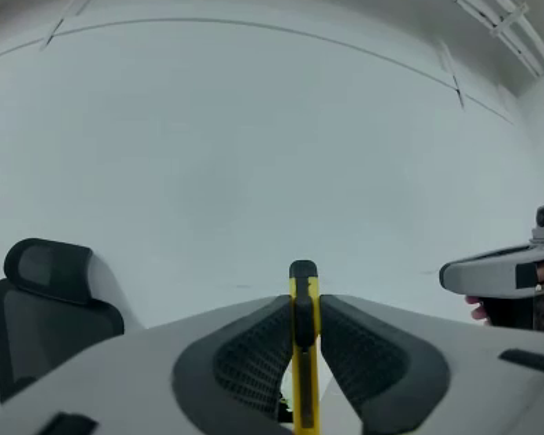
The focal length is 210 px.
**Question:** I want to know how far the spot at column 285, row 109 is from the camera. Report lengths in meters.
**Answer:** It's about 0.708 m away.

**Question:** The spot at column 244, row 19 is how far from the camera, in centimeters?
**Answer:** About 73.1 cm.

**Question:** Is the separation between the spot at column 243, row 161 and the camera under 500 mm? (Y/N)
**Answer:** N

